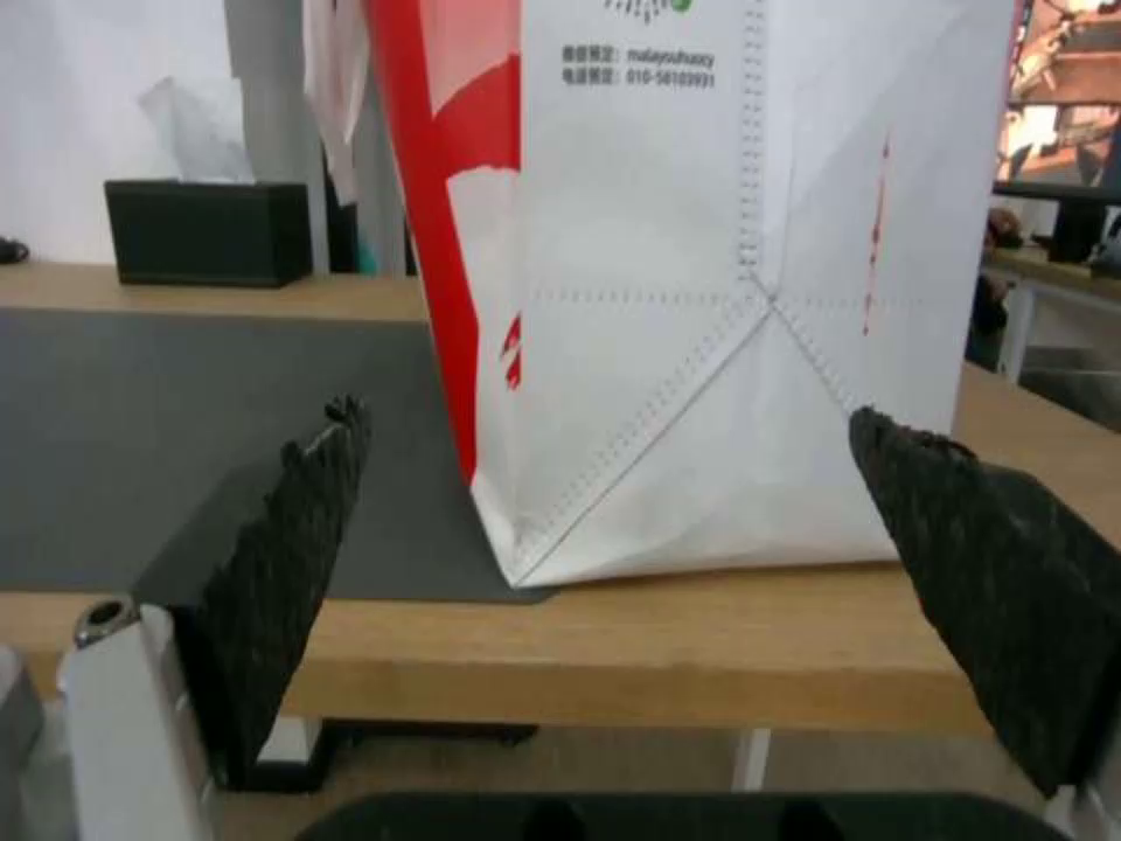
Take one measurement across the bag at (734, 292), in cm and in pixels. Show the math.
Physical size ≈ 22.2 cm
Edges: (426, 292), (972, 292)
Size in the image = 972 − 426 = 546 px
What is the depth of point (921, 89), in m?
0.21
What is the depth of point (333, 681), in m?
0.21
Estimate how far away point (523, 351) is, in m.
0.21
